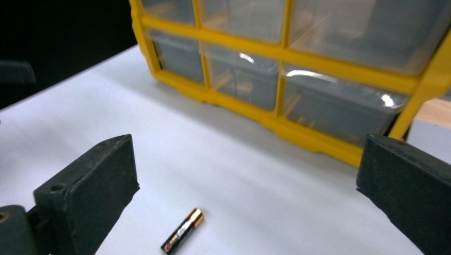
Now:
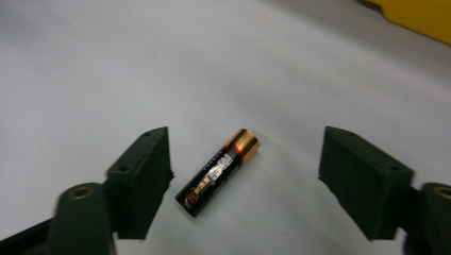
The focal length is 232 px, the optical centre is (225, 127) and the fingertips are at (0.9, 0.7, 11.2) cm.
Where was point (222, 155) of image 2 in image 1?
[184, 223]
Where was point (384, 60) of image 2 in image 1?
[275, 161]
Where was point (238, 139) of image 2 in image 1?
[193, 214]
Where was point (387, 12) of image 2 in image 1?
[277, 133]
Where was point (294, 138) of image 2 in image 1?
[224, 211]
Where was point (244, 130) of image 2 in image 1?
[195, 208]
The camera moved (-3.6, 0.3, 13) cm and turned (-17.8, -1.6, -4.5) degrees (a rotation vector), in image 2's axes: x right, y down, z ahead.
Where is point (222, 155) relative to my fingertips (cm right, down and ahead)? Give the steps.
Same point in image 1: (184, 223)
Lens distortion: small
With the camera's turn undone = (184, 223) rotated by (17.8, 1.6, 4.5) degrees = (189, 143)
Disparity in x = 189 - 222 = -33 px
Pixels from centre = 189 - 225 = -36 px
Depth = (focal length × move right - pixels from centre × move ahead) / disparity = (232 × (-3.6) - (-36) × 13) / (-33) = (-835.2 - (-468)) / (-33) = -367.2 / (-33) = 11.1 cm
Right of the camera = (x - centre x) × depth / focal length = (222 - 225) × 11.1 / 232 = -0.1 cm
Down from the camera = (y - centre y) × depth / focal length = (155 - 127) × 11.1 / 232 = 1.3 cm
From the fingertips = (right, down, depth) - fingertips = (-0.1, 1.3, 11.1) - (0.9, 0.7, 11.2) = (-1.0, 0.6, -0.1) cm
Would the fingertips close on that exact spot? yes
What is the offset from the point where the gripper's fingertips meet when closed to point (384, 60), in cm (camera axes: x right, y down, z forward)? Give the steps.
Same point in image 1: (275, 161)
Lens distortion: small
With the camera's turn undone = (275, 161) rotated by (17.8, 1.6, 4.5) degrees = (282, 93)
Disparity in x = 282 - 384 = -102 px
Pixels from centre = 282 - 225 = 57 px
Depth = (focal length × move right - pixels from centre × move ahead) / disparity = (232 × (-3.6) - 57 × 13) / (-102) = (-835.2 - 741) / (-102) = -1576.2 / (-102) = 15.5 cm
Right of the camera ≈ 10.8 cm
Down from the camera ≈ -4.5 cm
From the fingertips = (right, down, depth) - fingertips = (10.8, -4.5, 15.5) - (0.9, 0.7, 11.2) = (9.9, -5.2, 4.3) cm
Would the fingertips close on that exact spot? no
